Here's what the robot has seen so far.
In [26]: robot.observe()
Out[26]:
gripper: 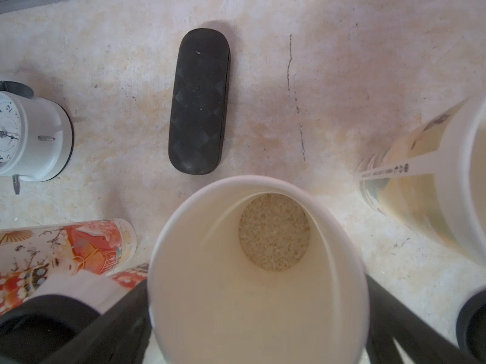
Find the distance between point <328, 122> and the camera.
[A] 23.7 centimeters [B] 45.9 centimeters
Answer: A
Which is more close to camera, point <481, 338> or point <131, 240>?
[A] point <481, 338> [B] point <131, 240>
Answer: A
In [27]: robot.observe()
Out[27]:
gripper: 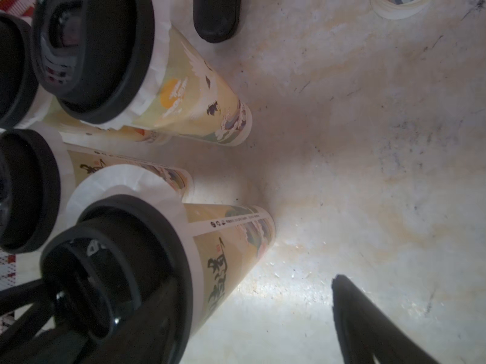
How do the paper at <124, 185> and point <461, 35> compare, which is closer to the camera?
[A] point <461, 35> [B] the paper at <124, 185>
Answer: B
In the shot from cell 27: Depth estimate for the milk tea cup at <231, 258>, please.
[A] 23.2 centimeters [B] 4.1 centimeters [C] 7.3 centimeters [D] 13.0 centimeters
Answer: D
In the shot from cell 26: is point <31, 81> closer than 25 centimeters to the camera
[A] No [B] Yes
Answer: A
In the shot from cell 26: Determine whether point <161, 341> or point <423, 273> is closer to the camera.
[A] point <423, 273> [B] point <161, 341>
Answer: B
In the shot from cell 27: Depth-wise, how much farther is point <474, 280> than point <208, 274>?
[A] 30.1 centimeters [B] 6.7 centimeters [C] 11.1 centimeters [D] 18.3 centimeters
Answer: B
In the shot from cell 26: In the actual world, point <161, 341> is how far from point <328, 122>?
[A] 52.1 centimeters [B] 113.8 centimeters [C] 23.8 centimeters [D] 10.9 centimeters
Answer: C
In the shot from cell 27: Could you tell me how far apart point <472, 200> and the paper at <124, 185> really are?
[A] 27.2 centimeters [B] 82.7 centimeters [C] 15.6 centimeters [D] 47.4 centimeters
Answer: A
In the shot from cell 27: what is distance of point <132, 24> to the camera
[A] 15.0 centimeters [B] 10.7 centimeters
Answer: B
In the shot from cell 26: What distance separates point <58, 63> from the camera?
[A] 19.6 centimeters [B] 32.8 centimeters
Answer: B
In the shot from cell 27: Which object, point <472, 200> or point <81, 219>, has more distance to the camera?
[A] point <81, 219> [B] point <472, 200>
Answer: B
